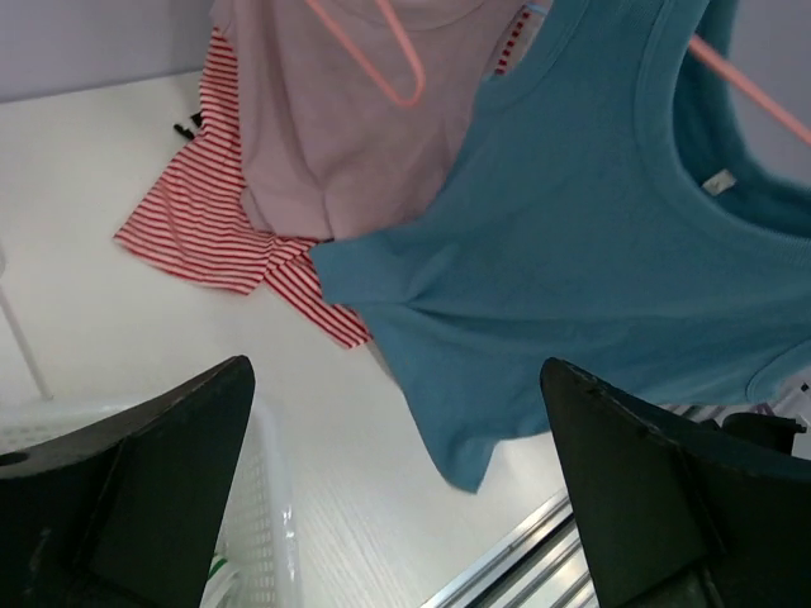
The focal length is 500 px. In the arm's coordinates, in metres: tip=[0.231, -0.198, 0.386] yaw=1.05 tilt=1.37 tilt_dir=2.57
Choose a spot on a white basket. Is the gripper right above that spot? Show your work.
White basket: at (257, 535)
Spot straight below the gripper: (288, 509)
Error right in the image ≈ -0.027 m
Error up in the image ≈ -0.028 m
Image right, in the arm's axes = (cos(yaw), sin(yaw)) = (cos(1.05), sin(1.05)) = (0.498, 0.867)
Image up, in the arm's axes = (-sin(yaw), cos(yaw)) = (-0.867, 0.498)
Move = error right × image right + error up × image up = -0.027 × (0.498, 0.867) + (-0.028) × (-0.867, 0.498) = (0.011, -0.037) m
New position = tip + move = (0.231, -0.198) + (0.011, -0.037) = (0.242, -0.235) m
Distance to move = √(0.011² + (-0.037)²) = 0.039 m
Lined up (within 0.02 m)? 0.039 ≥ 0.02, so no
